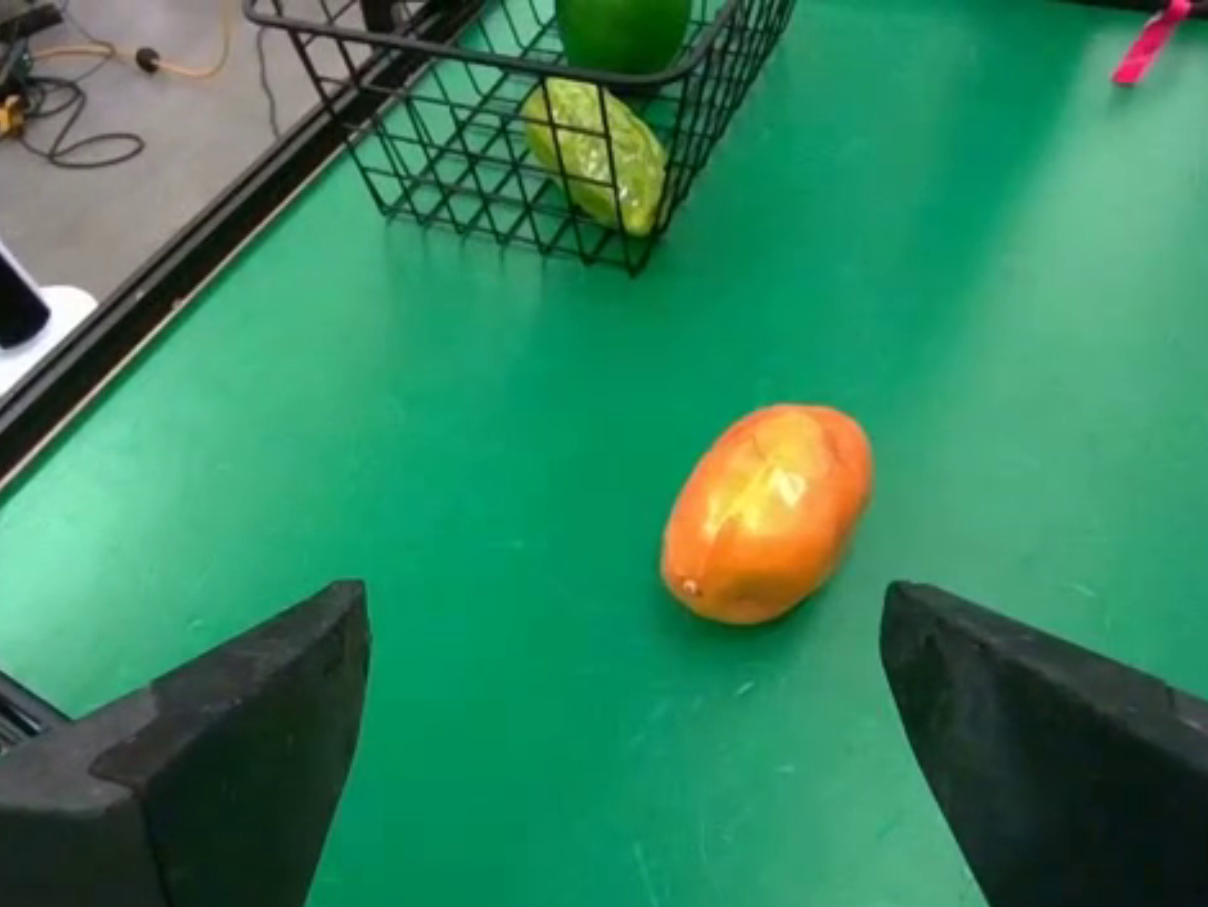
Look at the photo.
Depth reading at the orange fruit @ (769, 510) (centimeters)? Round it. Format: JSON Answer: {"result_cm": 27}
With the gripper opened to 8 cm, will the orange fruit @ (769, 510) fit between the fingers? Format: JSON Answer: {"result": true}
Measure longest side of the orange fruit @ (769, 510). [centimeters] Round it. Format: JSON Answer: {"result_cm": 8}
